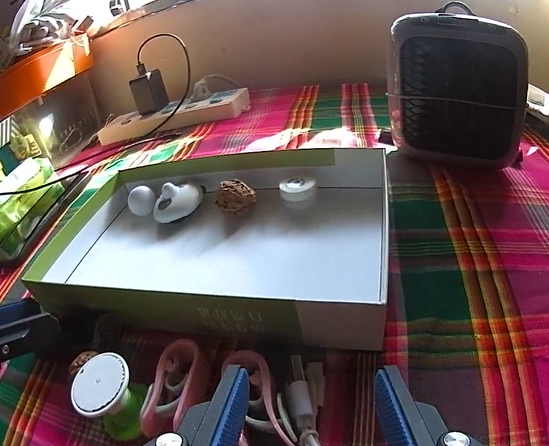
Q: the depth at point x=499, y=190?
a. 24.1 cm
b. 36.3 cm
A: a.
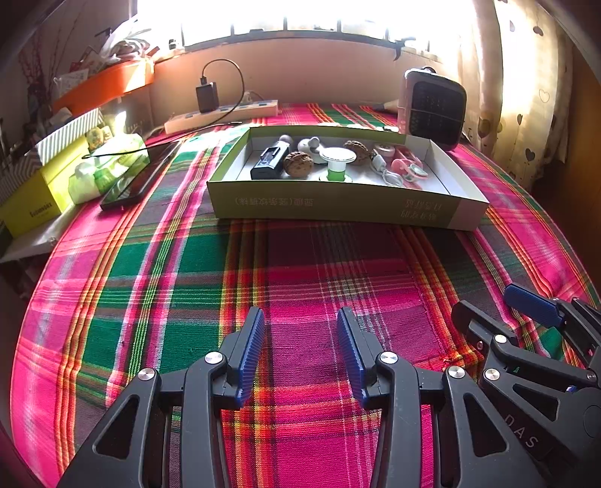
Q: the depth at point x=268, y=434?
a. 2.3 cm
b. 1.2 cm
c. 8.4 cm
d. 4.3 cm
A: c.
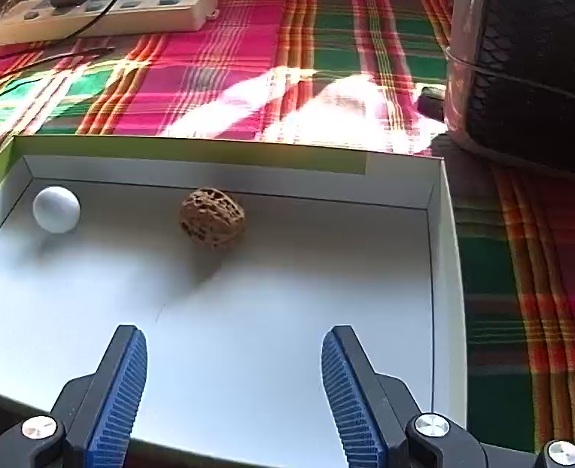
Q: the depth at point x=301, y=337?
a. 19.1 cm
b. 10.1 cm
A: a.
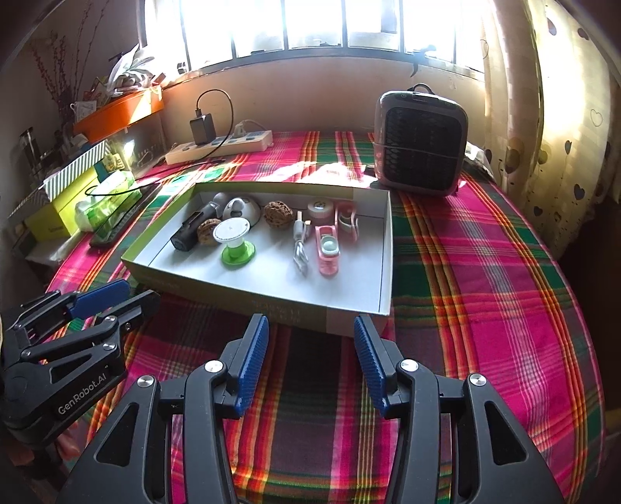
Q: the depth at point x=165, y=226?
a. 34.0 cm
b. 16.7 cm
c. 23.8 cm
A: c.
